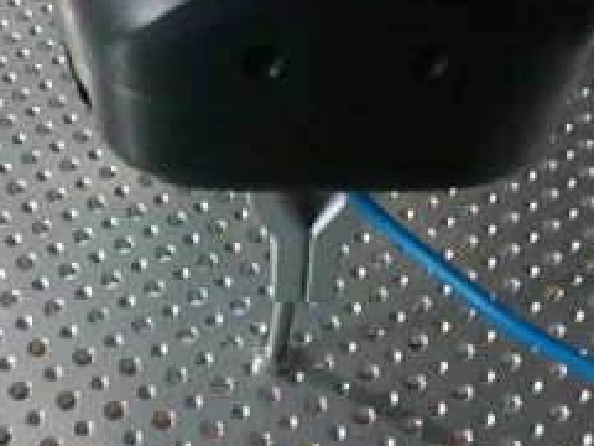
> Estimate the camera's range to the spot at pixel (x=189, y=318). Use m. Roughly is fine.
approximately 0.33 meters
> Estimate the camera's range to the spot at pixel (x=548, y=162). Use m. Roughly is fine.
approximately 0.41 meters
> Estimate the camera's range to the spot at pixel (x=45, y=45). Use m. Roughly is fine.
approximately 0.42 meters
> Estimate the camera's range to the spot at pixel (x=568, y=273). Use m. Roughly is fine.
approximately 0.37 meters
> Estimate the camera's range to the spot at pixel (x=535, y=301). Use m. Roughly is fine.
approximately 0.35 meters
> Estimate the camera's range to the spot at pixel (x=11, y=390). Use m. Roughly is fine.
approximately 0.30 meters
